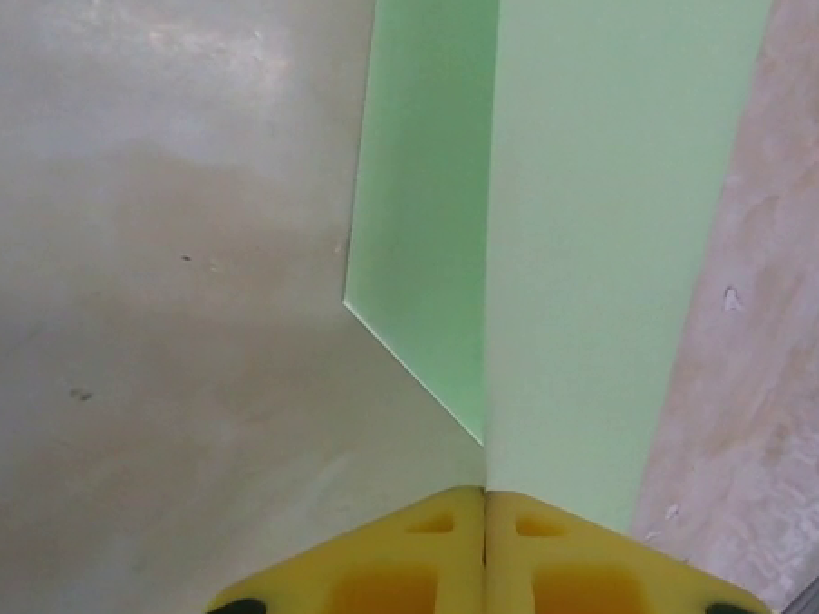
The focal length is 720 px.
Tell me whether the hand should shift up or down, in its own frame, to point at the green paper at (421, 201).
up
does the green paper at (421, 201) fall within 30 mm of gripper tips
no
